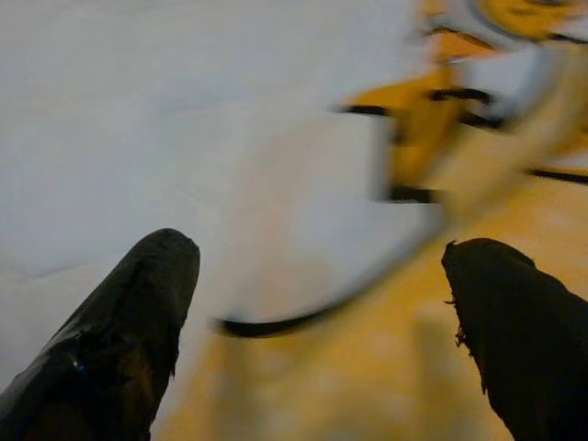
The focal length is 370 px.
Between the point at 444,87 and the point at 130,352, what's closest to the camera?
point at 130,352
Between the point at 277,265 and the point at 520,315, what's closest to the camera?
point at 520,315
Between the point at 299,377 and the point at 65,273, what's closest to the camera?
point at 299,377
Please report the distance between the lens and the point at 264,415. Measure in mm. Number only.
146
